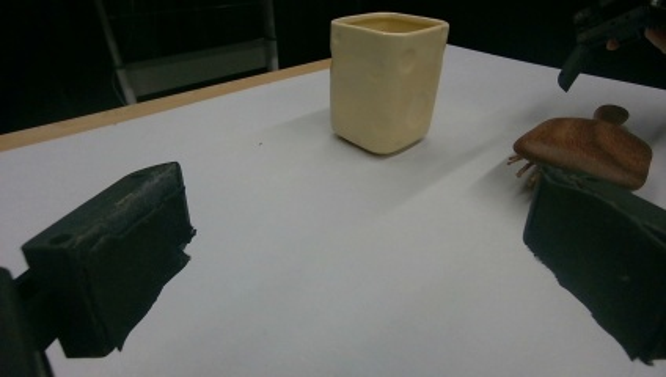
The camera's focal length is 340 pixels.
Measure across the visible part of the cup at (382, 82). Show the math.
Physical size ≈ 9.6 cm
Edge pixels: (330, 78), (437, 87)
Size in pixels = √((437 - 330)² + (87 - 78)²) = 107 px
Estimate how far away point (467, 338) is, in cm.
17.4
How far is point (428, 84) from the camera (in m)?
0.298
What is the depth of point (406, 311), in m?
0.186
